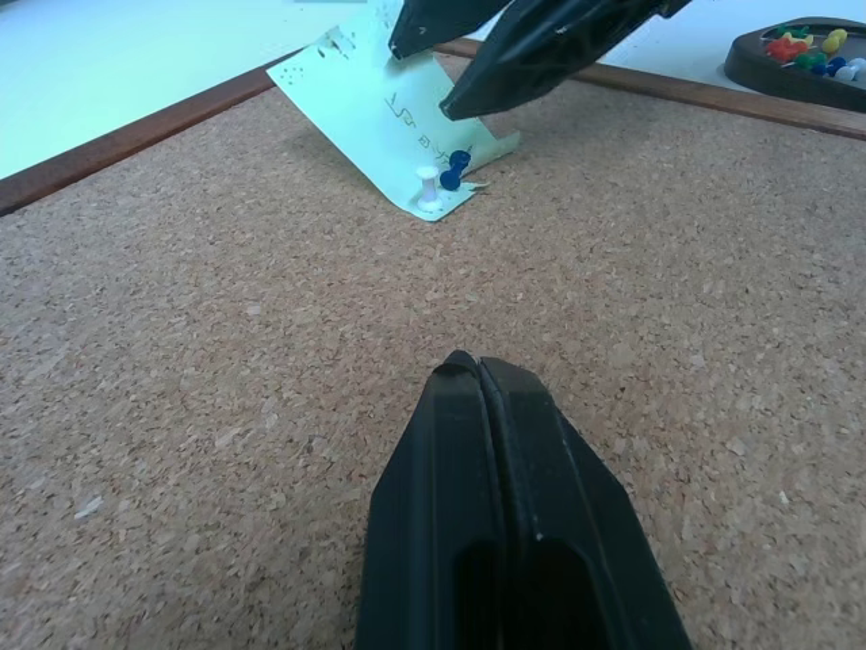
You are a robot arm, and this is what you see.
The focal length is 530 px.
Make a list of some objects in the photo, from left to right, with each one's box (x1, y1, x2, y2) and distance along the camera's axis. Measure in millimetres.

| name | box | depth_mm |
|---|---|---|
| cork board | [0, 83, 866, 650] | 121 |
| light green paper | [268, 0, 520, 221] | 171 |
| white push pin | [417, 167, 442, 213] | 160 |
| blue push pin | [440, 150, 471, 191] | 169 |
| black tray | [724, 16, 866, 112] | 253 |
| red push pin | [766, 38, 808, 64] | 257 |
| green push pin | [793, 53, 827, 69] | 250 |
| yellow push pin | [821, 37, 842, 54] | 267 |

